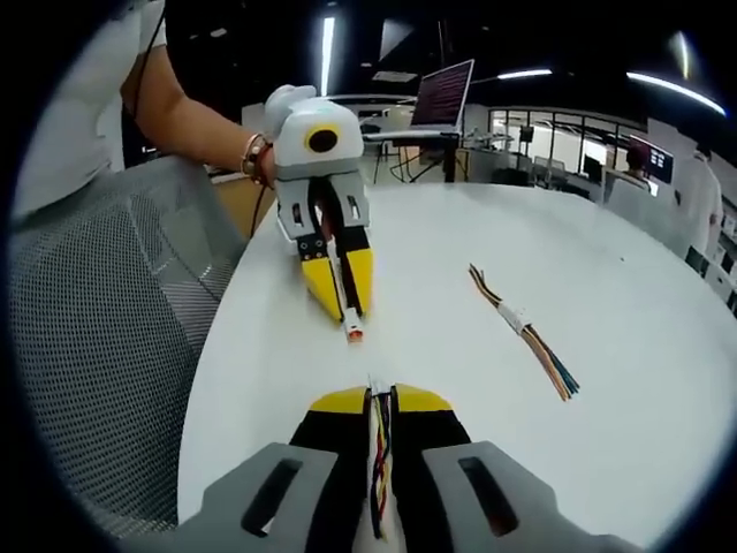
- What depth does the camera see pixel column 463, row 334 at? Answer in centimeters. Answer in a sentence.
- The range from the camera to pixel column 463, row 334 is 16.7 centimeters.
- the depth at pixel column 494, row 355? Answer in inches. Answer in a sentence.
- Pixel column 494, row 355 has a depth from the camera of 5.8 inches.
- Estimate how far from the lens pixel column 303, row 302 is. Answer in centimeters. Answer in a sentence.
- Looking through the camera, pixel column 303, row 302 is about 20.4 centimeters away.
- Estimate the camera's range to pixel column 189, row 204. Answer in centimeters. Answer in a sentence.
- The distance between the lens and pixel column 189, row 204 is 23.5 centimeters.
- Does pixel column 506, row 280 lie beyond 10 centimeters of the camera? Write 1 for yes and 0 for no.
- 1
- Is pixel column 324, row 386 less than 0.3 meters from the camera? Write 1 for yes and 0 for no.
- 1
